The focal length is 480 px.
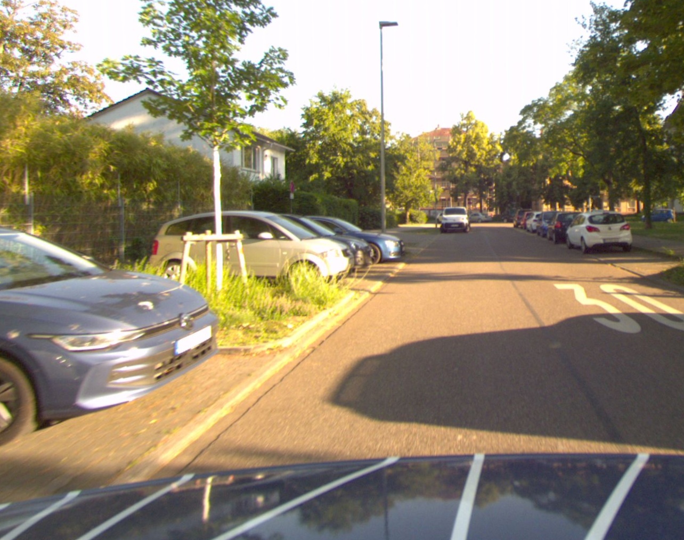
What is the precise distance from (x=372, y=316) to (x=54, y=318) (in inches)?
182

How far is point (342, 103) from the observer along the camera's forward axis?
4460cm

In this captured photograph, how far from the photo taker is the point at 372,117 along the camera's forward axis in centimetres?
4557

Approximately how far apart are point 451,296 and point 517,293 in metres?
1.30

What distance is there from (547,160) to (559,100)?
28821 mm

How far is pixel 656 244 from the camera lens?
16.1 meters

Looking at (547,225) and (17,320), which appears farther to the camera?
(547,225)

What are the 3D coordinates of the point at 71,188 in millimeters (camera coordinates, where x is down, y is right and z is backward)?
(-1907, -5658, -12773)

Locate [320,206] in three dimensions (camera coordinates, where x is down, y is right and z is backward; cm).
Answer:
(-348, -81, -2749)

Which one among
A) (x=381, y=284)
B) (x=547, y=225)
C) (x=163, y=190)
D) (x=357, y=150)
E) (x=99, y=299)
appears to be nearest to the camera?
(x=99, y=299)

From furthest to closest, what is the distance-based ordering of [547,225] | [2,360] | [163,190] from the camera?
[547,225] → [163,190] → [2,360]

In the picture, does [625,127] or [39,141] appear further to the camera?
[625,127]

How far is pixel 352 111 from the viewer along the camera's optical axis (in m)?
46.4

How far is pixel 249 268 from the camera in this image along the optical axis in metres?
10.1

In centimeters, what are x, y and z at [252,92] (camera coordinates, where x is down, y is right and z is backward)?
(-255, -118, -733)

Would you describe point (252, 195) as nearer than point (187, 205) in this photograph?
No

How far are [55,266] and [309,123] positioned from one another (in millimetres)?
40317

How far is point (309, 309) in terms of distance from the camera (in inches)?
304

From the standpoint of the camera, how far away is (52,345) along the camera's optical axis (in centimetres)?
404

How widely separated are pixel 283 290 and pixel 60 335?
4.47 meters

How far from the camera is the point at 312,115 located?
4268 centimetres

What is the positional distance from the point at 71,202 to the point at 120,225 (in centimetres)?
158

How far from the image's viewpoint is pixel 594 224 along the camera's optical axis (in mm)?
14994
